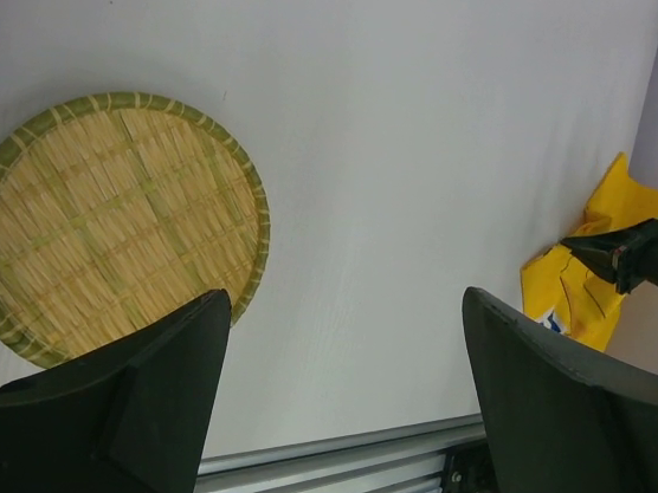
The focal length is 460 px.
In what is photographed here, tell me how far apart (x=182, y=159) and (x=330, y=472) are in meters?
0.334

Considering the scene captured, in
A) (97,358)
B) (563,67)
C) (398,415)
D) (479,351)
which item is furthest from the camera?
(563,67)

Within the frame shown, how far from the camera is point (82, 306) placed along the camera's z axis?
0.280m

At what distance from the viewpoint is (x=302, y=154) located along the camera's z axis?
0.368 metres

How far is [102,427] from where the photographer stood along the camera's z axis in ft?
0.243

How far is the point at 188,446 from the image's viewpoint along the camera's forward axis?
0.367 feet

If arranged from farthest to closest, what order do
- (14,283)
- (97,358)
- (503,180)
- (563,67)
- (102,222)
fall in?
(563,67)
(503,180)
(102,222)
(14,283)
(97,358)

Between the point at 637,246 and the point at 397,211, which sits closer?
the point at 397,211

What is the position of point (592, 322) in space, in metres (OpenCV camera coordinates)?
(0.409, 0.117, 0.704)

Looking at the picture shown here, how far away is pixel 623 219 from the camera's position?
2.348 feet

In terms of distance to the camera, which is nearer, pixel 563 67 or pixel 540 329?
pixel 540 329

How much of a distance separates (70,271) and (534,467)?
26.7 centimetres

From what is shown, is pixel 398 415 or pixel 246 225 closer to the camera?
pixel 246 225

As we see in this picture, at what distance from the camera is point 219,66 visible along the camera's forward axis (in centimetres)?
31.5

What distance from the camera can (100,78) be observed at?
27.3cm

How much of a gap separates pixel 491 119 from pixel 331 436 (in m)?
0.379

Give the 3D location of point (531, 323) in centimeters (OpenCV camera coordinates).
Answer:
(4.7, 1.8, 10.6)

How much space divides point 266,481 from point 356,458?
109mm

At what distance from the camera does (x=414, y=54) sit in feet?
1.386

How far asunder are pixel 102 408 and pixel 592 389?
76 mm

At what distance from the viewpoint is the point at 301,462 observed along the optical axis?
431 mm

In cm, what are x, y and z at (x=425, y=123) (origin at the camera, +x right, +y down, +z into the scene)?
(9.4, -12.0, 44.7)

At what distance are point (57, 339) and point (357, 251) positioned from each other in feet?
0.802
